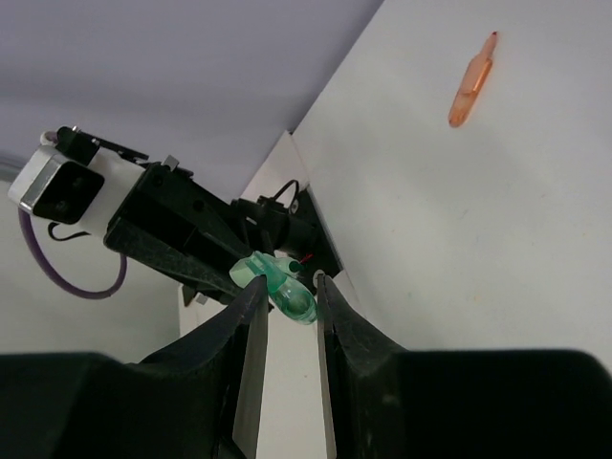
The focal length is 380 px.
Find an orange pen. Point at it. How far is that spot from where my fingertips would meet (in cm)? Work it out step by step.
Where the fingertips would meet: at (294, 281), depth ≈ 14.9 cm
Orange pen: at (471, 81), depth ≈ 45.5 cm
Forward = object depth - fingertip depth = 45.5 - 14.9 = 30.6 cm
Right of the fingertips ≈ 20.4 cm
Down from the fingertips ≈ -20.2 cm
Distance = √(forward² + right² + down²) = √(30.6² + 20.4² + (-20.2)²) = 42.0 cm
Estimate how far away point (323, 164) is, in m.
0.68
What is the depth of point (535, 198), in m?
0.37
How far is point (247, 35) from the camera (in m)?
0.68
